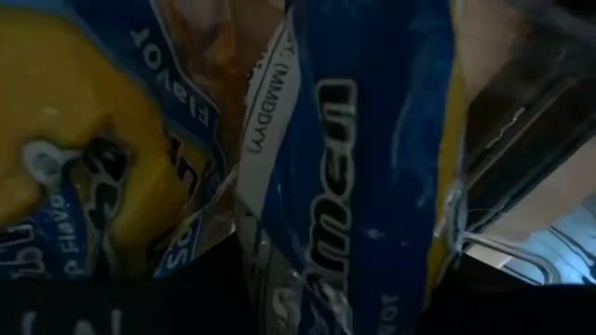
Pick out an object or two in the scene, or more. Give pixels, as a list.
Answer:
- blue-yellow packet (363, 158)

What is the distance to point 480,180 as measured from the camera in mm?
185

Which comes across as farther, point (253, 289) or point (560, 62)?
point (560, 62)

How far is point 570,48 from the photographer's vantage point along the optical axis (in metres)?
0.144

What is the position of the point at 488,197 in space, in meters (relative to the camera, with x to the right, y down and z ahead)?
(0.124, 0.018, 0.197)

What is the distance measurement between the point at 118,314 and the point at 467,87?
166 mm

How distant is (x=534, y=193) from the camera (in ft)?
0.686

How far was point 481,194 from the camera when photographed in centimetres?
19.3

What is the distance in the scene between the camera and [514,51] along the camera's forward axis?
142 mm

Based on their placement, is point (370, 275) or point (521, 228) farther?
point (521, 228)

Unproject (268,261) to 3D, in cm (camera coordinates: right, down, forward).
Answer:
(-0.7, 2.0, 6.7)

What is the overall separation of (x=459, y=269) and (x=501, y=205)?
0.177 meters

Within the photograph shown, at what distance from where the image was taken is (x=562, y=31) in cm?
13.9

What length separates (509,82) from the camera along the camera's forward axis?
151 millimetres

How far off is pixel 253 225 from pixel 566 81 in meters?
0.181

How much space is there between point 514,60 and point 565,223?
0.634ft

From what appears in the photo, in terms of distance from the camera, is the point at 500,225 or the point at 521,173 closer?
the point at 521,173

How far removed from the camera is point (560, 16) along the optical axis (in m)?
0.135
